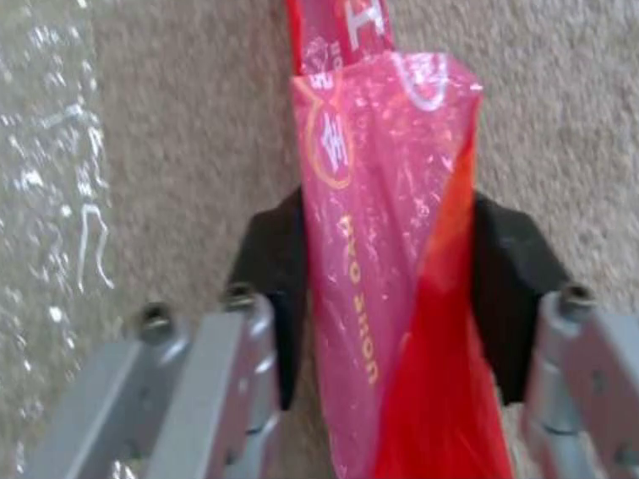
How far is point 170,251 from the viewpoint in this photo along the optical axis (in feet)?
0.465

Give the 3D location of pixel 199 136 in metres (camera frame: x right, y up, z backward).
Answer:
(-0.041, 0.027, -0.145)

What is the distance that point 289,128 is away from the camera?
0.474 feet

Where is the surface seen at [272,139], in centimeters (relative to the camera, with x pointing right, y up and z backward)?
(-1.6, 2.6, -14.5)

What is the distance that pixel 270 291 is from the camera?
88mm

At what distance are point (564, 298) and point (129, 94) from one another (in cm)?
13.9

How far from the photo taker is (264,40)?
0.479 feet

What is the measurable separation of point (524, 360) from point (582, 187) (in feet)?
0.293

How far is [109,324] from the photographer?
0.139 m

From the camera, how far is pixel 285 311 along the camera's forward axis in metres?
0.087

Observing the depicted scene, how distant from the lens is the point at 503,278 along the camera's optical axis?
9.6 centimetres

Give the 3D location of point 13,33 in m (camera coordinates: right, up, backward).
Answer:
(-0.103, 0.052, -0.144)

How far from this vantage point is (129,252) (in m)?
0.141

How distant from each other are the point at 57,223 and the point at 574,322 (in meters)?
0.150

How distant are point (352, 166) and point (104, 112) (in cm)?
9.2

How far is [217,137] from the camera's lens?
0.145m

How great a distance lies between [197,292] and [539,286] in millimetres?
105

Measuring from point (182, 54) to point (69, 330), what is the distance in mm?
78
